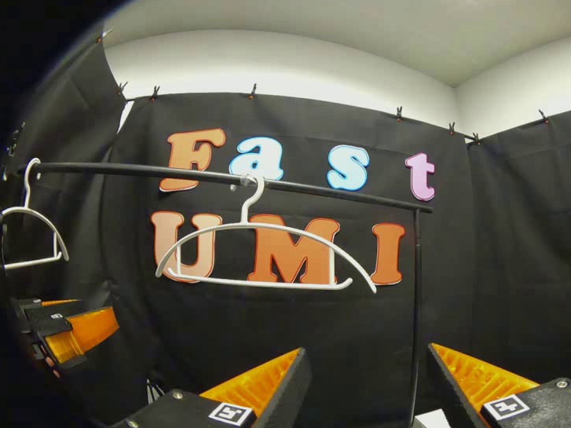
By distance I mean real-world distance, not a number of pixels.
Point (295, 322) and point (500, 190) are 132.7 cm apart.
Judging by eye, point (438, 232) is 110.6 cm from the camera.
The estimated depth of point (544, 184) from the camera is 71.5 cm.
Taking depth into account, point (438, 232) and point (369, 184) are 46.4 cm apart.
